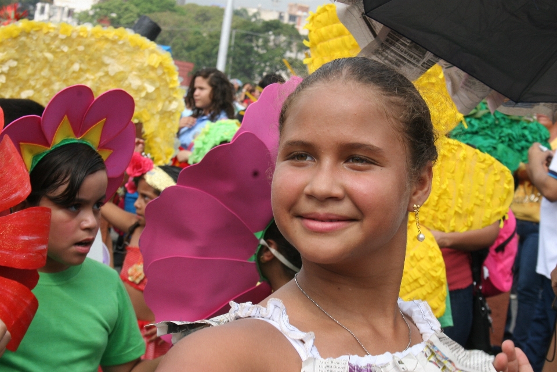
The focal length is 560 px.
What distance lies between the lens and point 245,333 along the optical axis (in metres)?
1.04

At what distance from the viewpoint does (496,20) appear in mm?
1700

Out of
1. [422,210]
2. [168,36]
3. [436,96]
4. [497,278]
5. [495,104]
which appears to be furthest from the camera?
[168,36]

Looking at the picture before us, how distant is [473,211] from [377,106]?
1.65 meters

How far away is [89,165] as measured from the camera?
69.4 inches

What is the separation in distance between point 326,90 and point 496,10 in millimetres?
780

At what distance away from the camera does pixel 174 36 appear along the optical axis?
1997 centimetres

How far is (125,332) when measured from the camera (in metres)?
1.92

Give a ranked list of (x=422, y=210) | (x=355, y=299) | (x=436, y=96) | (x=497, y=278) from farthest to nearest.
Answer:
(x=497, y=278) > (x=422, y=210) > (x=436, y=96) > (x=355, y=299)

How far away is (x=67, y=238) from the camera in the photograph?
5.57 ft

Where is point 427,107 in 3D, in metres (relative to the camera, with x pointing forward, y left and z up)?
(1.42, -0.38, 0.20)

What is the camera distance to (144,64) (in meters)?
3.36

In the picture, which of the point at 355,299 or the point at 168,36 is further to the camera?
the point at 168,36

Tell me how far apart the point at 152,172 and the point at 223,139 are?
1.82ft

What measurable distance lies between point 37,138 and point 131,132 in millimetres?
411

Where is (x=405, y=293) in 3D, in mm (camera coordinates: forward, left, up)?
(2045, -464, -390)

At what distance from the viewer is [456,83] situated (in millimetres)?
1939

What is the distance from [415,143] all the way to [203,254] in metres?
0.84

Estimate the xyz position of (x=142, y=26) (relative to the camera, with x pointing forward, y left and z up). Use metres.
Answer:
(4.80, 1.16, 1.36)

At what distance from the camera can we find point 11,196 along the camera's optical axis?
53.6 inches

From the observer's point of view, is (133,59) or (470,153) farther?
(133,59)

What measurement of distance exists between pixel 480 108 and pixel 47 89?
2.48 meters

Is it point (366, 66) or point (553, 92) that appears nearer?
point (366, 66)
